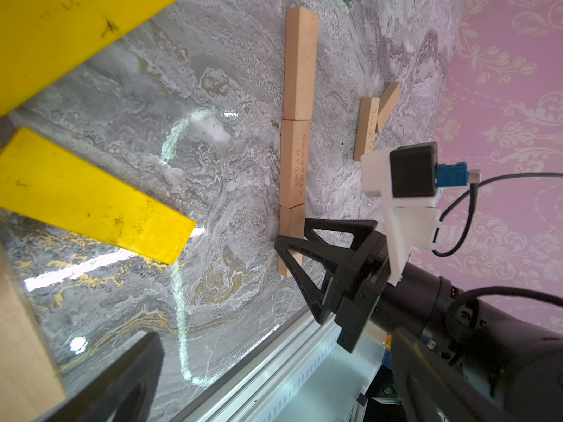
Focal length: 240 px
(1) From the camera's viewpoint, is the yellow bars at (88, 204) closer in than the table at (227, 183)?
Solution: Yep
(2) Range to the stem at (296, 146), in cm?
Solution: 21.0cm
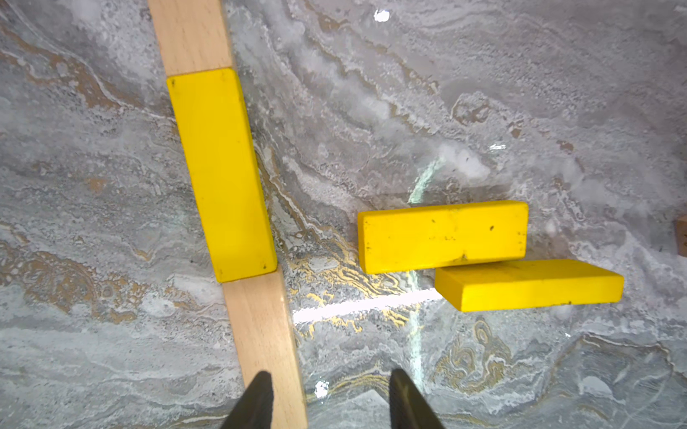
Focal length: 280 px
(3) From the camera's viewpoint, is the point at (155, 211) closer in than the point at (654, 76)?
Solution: Yep
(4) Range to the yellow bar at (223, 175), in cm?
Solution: 13.0cm
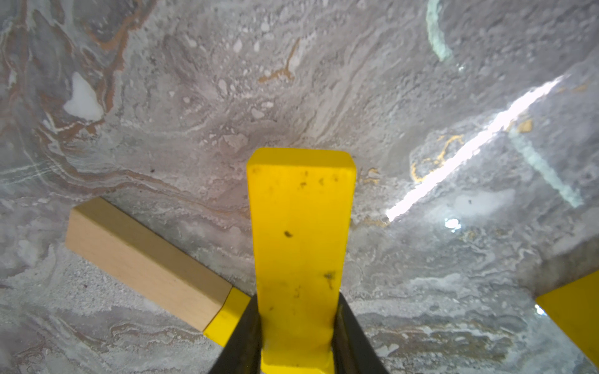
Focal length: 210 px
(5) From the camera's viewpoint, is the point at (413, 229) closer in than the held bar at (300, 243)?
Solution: Nope
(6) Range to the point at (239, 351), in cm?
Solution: 6.4cm
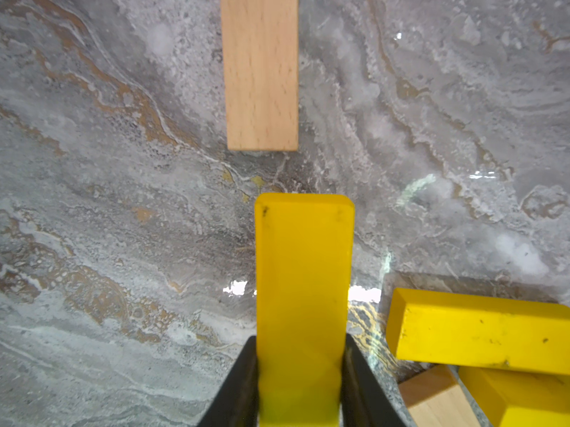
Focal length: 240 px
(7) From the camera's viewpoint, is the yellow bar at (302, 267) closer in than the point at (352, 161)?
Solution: Yep
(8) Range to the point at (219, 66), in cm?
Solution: 10.7cm
